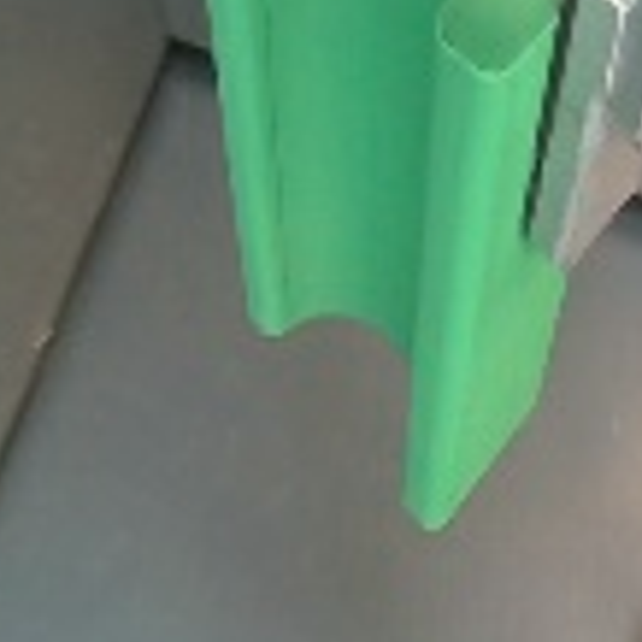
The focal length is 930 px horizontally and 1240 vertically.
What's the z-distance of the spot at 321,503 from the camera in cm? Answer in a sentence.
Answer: The spot at 321,503 is at a depth of 30.4 cm.
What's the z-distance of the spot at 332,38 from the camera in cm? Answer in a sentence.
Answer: The spot at 332,38 is at a depth of 16.2 cm.
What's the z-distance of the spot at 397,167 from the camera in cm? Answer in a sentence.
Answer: The spot at 397,167 is at a depth of 17.6 cm.
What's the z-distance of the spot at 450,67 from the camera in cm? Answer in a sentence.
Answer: The spot at 450,67 is at a depth of 11.4 cm.
